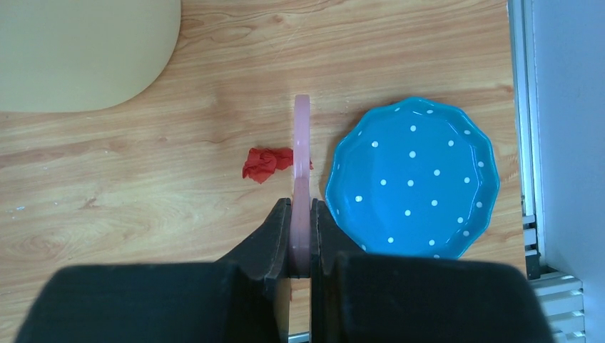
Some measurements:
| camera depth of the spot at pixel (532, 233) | 40.1 centimeters. |
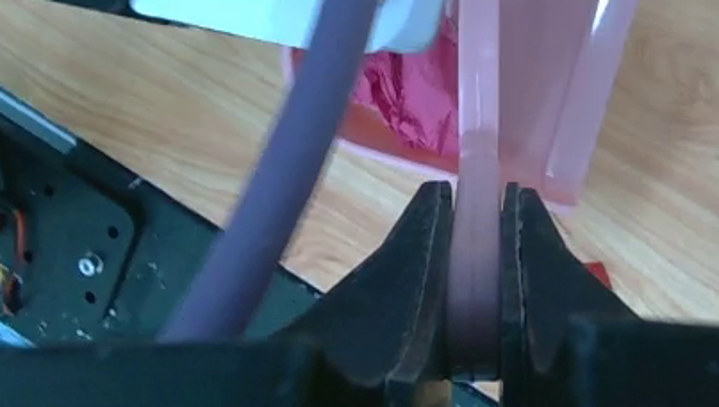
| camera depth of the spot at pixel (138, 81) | 37.2 centimeters. |
